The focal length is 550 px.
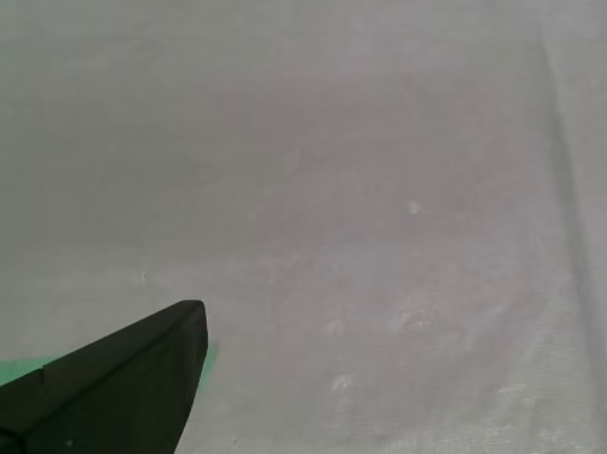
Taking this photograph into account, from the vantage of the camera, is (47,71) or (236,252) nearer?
(236,252)

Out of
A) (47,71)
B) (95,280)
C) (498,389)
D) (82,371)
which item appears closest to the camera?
(82,371)

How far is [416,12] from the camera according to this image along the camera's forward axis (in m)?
0.26

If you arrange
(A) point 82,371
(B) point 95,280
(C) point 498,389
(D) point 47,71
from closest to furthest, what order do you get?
(A) point 82,371 < (C) point 498,389 < (B) point 95,280 < (D) point 47,71

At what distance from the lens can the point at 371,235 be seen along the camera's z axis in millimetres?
239

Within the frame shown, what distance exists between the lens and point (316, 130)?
251 millimetres

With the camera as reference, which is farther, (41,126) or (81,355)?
(41,126)

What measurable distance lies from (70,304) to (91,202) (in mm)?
44

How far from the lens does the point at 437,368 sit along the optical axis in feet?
0.74

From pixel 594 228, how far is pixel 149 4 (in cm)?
23.4

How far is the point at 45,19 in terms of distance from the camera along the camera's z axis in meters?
0.27

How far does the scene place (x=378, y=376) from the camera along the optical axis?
0.23m

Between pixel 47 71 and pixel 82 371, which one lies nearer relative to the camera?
pixel 82 371

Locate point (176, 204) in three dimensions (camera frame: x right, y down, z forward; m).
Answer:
(-0.055, -0.010, 0.247)

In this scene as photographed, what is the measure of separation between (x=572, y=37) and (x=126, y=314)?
0.24 meters

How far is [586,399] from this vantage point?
0.717ft

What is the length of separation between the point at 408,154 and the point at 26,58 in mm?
183

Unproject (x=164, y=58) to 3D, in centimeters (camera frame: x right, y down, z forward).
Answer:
(-6.4, -7.9, 26.3)

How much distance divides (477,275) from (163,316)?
0.548 ft

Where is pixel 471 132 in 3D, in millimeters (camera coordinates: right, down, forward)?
(78, -44, 247)

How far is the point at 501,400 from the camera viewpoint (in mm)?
220

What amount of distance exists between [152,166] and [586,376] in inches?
8.28

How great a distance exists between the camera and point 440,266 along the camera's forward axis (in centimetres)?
23.4
